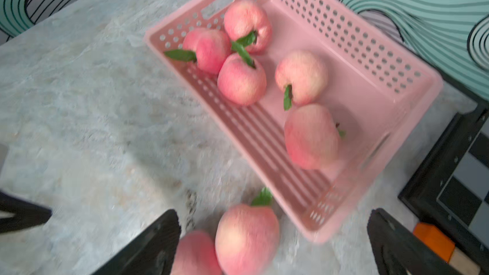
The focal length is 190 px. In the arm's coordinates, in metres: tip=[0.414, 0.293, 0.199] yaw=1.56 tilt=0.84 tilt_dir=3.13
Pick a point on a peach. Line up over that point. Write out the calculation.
Peach: at (312, 135)
Spot straight below the gripper: (268, 203)
Error right in the picture ≈ 0.053 m
Error up in the picture ≈ 0.074 m
Picture right, in the arm's axes = (cos(yaw), sin(yaw)) = (cos(1.56), sin(1.56)) = (0.011, 1.000)
Picture up, in the arm's axes = (-sin(yaw), cos(yaw)) = (-1.000, 0.011)
Move = error right × picture right + error up × picture up = 0.053 × (0.011, 1.000) + 0.074 × (-1.000, 0.011) = (-0.073, 0.054) m
New position = tip + move = (0.414, 0.293) + (-0.073, 0.054) = (0.341, 0.347) m
Distance to move = √((-0.073)² + 0.054²) = 0.091 m
Lined up before the move (within 0.02 m)? 0.091 ≥ 0.02, so no
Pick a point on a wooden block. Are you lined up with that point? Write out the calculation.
Wooden block: at (427, 232)
Spot straight below the gripper: (268, 203)
Error right in the picture ≈ 0.200 m
Error up in the picture ≈ -0.030 m
Picture right, in the arm's axes = (cos(yaw), sin(yaw)) = (cos(1.56), sin(1.56)) = (0.011, 1.000)
Picture up, in the arm's axes = (-sin(yaw), cos(yaw)) = (-1.000, 0.011)
Move = error right × picture right + error up × picture up = 0.200 × (0.011, 1.000) + (-0.030) × (-1.000, 0.011) = (0.032, 0.200) m
New position = tip + move = (0.414, 0.293) + (0.032, 0.200) = (0.446, 0.493) m
Distance to move = √(0.032² + 0.200²) = 0.203 m
Lined up (within 0.02 m)? 0.203 ≥ 0.02, so no
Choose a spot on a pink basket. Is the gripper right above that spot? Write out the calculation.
Pink basket: at (383, 90)
Spot straight below the gripper: (268, 203)
Error right in the picture ≈ 0.194 m
Error up in the picture ≈ 0.166 m
Picture right, in the arm's axes = (cos(yaw), sin(yaw)) = (cos(1.56), sin(1.56)) = (0.011, 1.000)
Picture up, in the arm's axes = (-sin(yaw), cos(yaw)) = (-1.000, 0.011)
Move = error right × picture right + error up × picture up = 0.194 × (0.011, 1.000) + 0.166 × (-1.000, 0.011) = (-0.164, 0.196) m
New position = tip + move = (0.414, 0.293) + (-0.164, 0.196) = (0.250, 0.489) m
Distance to move = √((-0.164)² + 0.196²) = 0.256 m
Lined up (within 0.02 m)? 0.256 ≥ 0.02, so no
